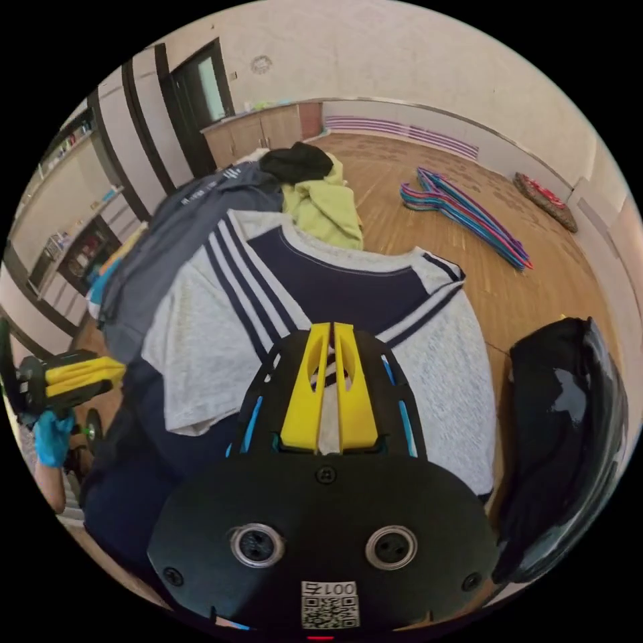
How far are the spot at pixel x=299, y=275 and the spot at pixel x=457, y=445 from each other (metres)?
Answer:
0.294 m
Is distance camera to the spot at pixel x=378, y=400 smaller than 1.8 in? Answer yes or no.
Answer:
no
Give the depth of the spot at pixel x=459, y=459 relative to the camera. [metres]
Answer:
0.140 m
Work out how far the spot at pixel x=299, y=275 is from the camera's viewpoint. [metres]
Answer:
0.261 m
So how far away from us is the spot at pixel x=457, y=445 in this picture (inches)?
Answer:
5.9 in
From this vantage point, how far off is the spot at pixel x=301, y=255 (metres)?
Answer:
0.277 m
